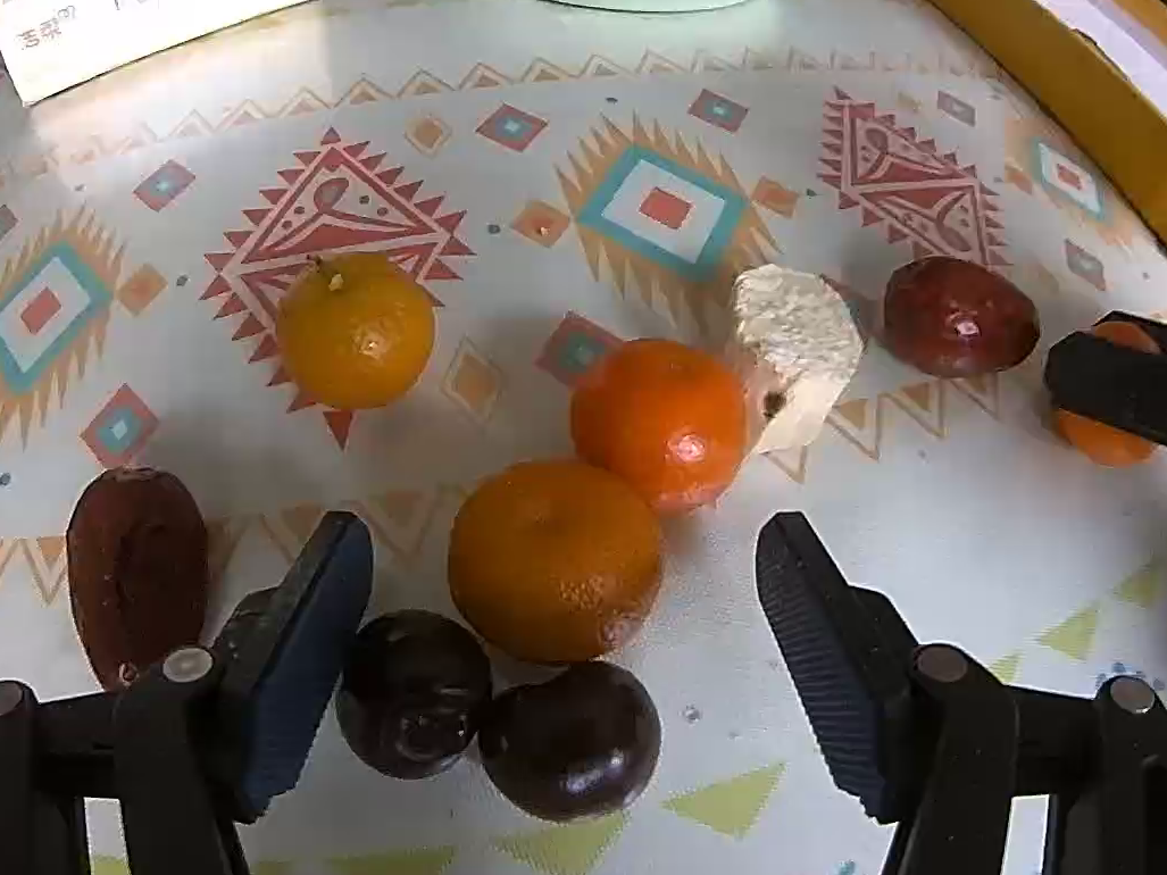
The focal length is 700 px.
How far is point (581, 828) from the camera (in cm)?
10.2
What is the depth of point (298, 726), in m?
0.076
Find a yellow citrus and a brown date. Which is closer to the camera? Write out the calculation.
Yellow citrus: pixel (356, 330), depth ≈ 13.2 cm
Brown date: pixel (138, 574), depth ≈ 10.1 cm
Compare the depths: 10.1 < 13.2
Closer: brown date
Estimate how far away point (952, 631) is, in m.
0.125
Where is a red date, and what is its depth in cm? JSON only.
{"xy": [961, 318], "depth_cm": 14.5}
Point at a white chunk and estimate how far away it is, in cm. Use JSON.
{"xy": [797, 358], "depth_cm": 13.6}
